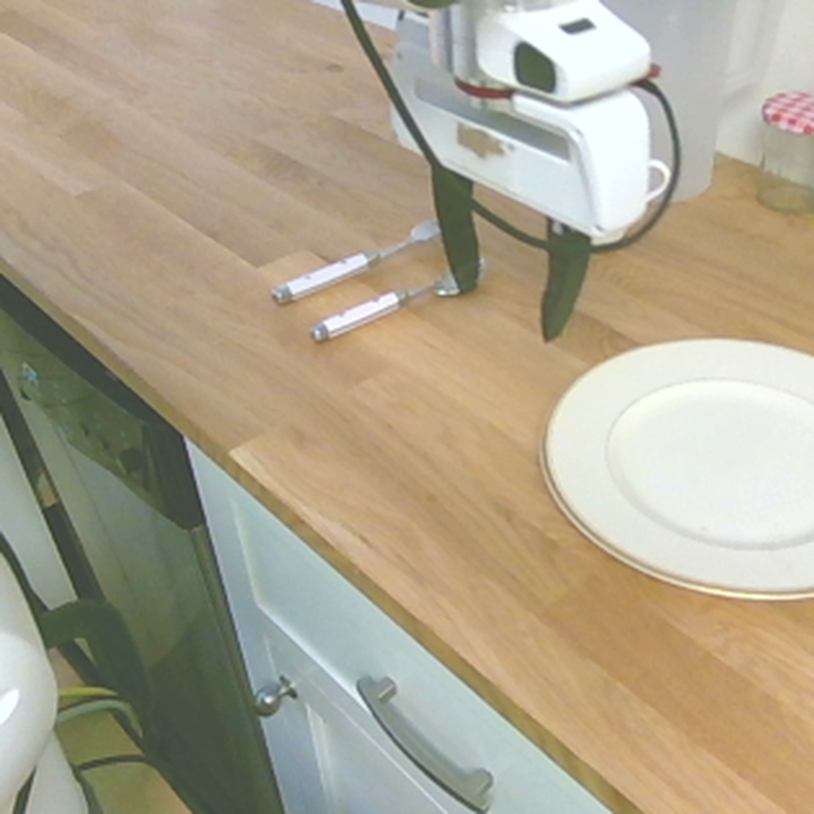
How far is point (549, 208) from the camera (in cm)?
59.5
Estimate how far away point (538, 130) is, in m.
0.576
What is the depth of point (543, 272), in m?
0.635
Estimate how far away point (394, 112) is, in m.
0.667
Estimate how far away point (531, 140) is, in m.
0.581
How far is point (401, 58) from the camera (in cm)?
63.5
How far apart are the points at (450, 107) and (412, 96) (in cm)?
3.9
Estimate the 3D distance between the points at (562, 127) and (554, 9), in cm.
6.1
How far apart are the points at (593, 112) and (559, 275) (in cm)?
11.7
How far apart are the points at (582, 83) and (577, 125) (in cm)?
2.3
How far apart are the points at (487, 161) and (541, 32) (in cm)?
10.4
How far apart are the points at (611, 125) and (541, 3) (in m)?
0.073
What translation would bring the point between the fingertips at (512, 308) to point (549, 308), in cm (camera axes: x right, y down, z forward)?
2.4, 0.5, -4.9
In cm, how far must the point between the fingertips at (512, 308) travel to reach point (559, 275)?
7.8
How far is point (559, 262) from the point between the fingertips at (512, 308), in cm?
8.5
